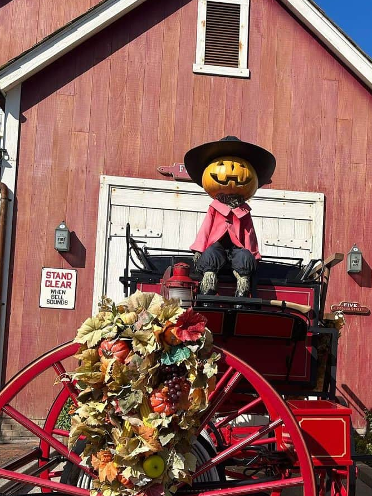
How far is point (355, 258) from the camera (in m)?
7.855
